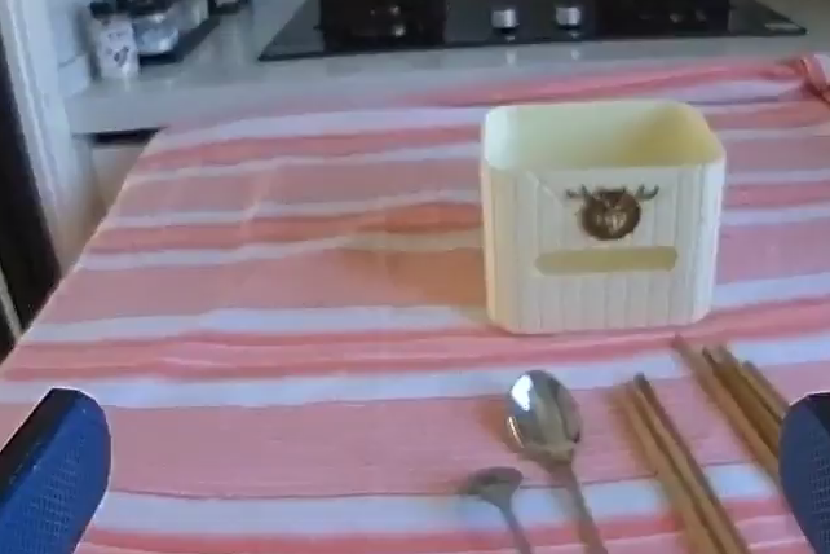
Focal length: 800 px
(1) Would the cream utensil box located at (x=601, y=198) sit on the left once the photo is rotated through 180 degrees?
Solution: Yes.
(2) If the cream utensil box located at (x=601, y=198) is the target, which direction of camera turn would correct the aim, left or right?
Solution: Right.
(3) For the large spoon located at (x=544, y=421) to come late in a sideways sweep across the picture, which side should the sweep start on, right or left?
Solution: Left.
